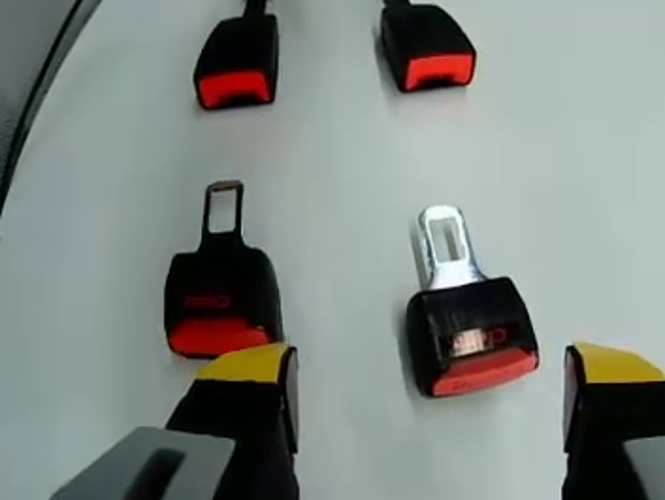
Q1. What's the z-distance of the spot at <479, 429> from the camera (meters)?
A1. The spot at <479, 429> sits about 0.161 metres away.

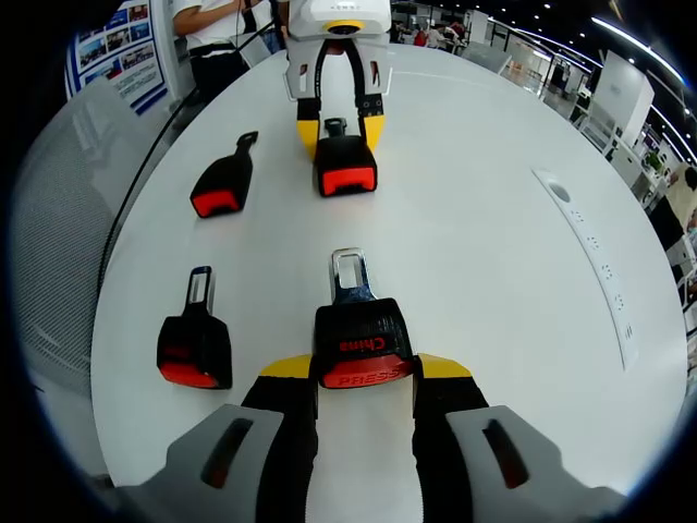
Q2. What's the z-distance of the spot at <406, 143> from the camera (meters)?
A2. The spot at <406, 143> sits about 0.252 metres away.

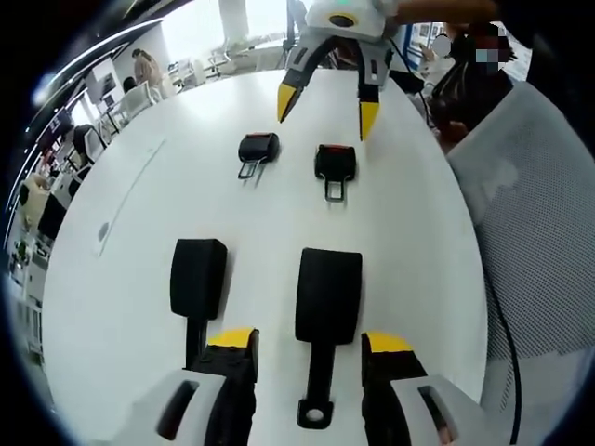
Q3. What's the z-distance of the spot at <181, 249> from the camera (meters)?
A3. The spot at <181, 249> sits about 0.156 metres away.

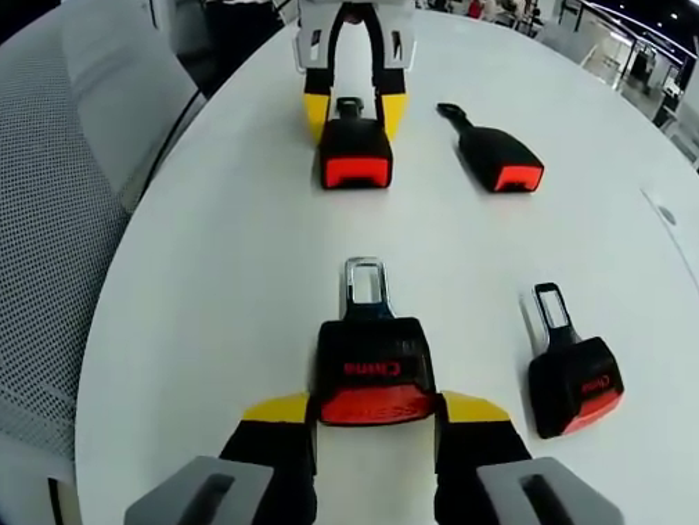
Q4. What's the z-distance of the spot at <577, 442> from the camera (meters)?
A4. The spot at <577, 442> sits about 0.102 metres away.

